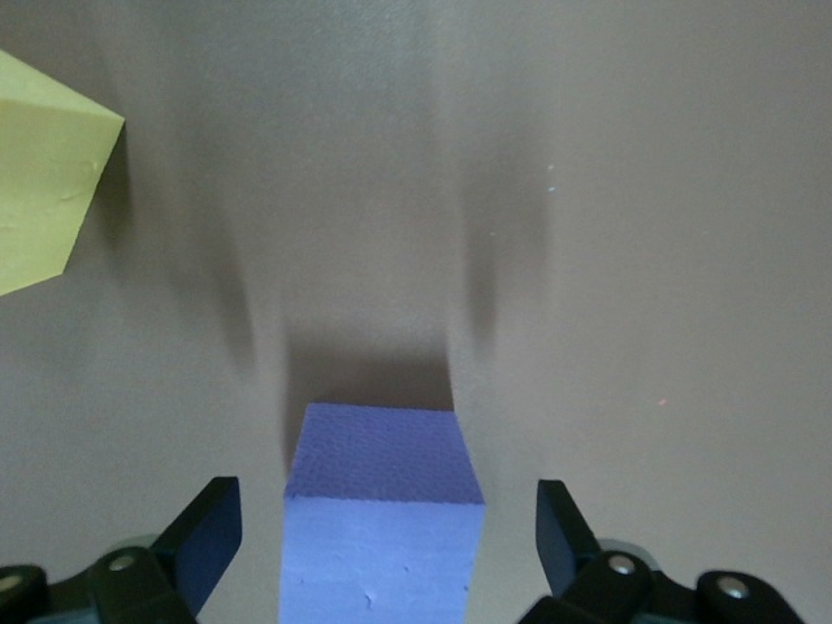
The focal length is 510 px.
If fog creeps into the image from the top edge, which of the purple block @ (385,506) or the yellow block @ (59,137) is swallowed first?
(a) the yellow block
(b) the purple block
a
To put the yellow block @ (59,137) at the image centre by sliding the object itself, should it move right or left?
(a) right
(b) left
a
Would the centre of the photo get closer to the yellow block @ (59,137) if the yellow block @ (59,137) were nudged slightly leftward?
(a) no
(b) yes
a
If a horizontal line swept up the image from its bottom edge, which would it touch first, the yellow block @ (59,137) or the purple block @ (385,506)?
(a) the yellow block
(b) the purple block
b
